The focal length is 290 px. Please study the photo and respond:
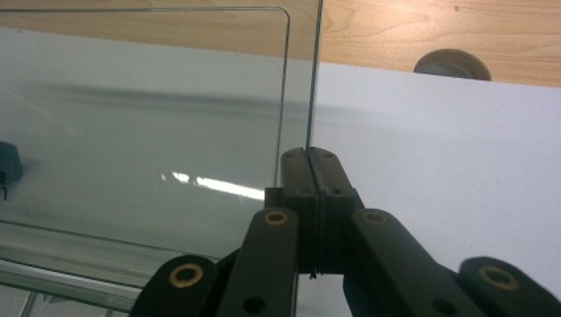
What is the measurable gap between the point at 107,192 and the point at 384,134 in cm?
16.9

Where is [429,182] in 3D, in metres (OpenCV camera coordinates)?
(0.082, 0.014, 0.157)

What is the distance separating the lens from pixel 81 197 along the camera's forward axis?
17.4 centimetres

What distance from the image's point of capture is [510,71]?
0.644ft

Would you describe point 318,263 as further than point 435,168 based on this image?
No

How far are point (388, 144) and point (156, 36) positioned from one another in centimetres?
21.0

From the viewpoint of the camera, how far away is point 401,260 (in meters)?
0.057

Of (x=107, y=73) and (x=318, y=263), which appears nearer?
(x=318, y=263)

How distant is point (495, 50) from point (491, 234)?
0.453 feet

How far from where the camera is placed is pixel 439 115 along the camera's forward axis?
0.557 ft

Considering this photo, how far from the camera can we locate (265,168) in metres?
0.163

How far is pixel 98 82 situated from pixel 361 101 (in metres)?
0.191

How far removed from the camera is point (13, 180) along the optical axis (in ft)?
0.609

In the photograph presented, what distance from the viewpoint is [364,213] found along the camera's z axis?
73 mm

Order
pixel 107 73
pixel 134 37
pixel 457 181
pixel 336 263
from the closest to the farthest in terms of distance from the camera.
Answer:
pixel 336 263, pixel 457 181, pixel 107 73, pixel 134 37

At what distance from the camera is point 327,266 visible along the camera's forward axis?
7.7 centimetres

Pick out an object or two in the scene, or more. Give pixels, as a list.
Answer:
- lid (311, 86)

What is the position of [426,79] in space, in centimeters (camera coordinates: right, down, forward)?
(9.2, -4.9, 17.9)
